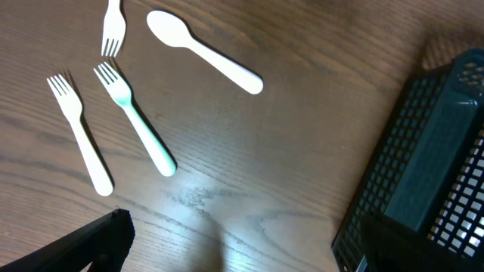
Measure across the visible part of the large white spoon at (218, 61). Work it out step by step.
Real size ≈ 16.5 cm
Endpoints: (148, 15), (261, 90)
Size in pixels = √((261 − 148)² + (90 − 15)²) = 136 px
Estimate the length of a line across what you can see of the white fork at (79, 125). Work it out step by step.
Real size ≈ 16.5 cm
Endpoints: (57, 75), (109, 193)
Size in pixels = √((109 − 57)² + (193 − 75)²) = 129 px
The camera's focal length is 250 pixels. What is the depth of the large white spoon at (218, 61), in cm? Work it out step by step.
Depth = focal length × real size / size in pixels = 250 × 16.5 / 136 = 30.3 cm
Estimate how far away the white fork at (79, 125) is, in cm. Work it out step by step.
Depth = focal length × real size / size in pixels = 250 × 16.5 / 129 = 32.0 cm
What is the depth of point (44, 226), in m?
0.34
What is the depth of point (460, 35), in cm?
30.6
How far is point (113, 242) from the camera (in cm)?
8.4
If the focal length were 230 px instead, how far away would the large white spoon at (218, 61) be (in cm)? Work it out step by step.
Depth = focal length × real size / size in pixels = 230 × 16.5 / 136 = 27.9 cm
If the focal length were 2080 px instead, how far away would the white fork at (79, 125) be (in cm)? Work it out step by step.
Depth = focal length × real size / size in pixels = 2080 × 16.5 / 129 = 266.0 cm
